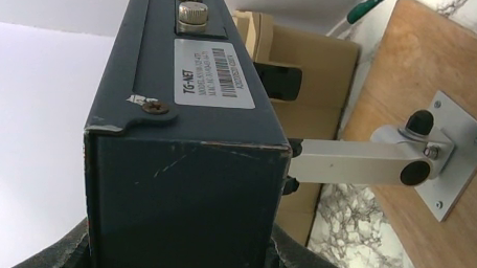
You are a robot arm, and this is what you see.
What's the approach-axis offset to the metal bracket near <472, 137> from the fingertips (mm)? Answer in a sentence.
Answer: In the gripper's forward direction, the gap from the tips to the metal bracket near <472, 137> measures 177 millimeters.
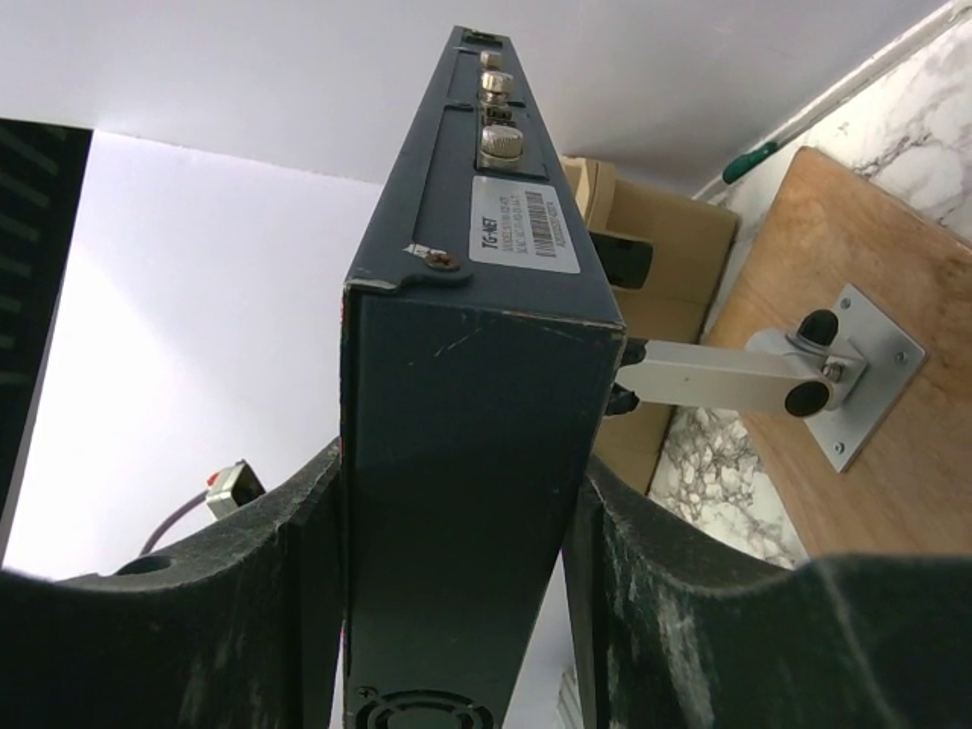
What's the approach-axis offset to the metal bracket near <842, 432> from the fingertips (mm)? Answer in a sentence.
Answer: In the gripper's forward direction, the gap from the tips to the metal bracket near <842, 432> measures 148 millimeters.
